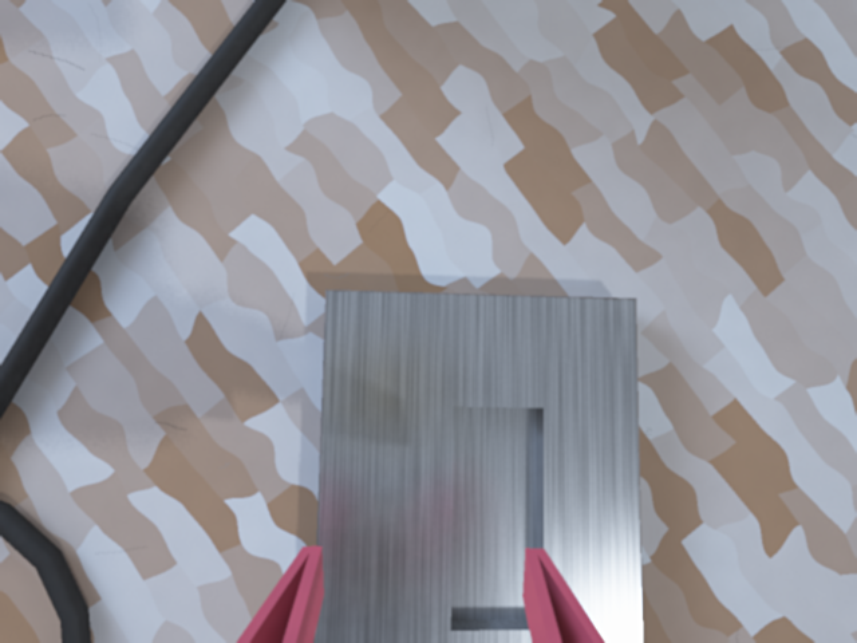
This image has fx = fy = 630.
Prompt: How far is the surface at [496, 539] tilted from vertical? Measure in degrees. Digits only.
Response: 90

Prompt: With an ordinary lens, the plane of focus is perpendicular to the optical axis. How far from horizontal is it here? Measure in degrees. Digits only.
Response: 7

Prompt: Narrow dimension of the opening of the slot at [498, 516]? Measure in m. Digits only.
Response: 0.02

